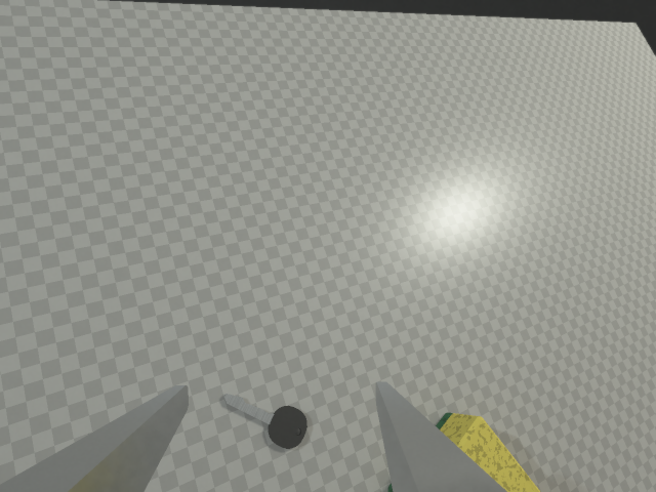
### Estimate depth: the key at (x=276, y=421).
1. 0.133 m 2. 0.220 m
2. 0.220 m

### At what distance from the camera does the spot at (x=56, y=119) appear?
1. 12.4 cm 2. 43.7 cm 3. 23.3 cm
3. 23.3 cm

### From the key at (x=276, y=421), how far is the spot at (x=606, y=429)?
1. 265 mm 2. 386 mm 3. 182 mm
1. 265 mm

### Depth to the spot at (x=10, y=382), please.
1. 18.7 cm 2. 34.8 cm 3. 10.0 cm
1. 18.7 cm

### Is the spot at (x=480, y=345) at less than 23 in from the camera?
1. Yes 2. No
1. Yes

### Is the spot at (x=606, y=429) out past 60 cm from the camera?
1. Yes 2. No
2. No

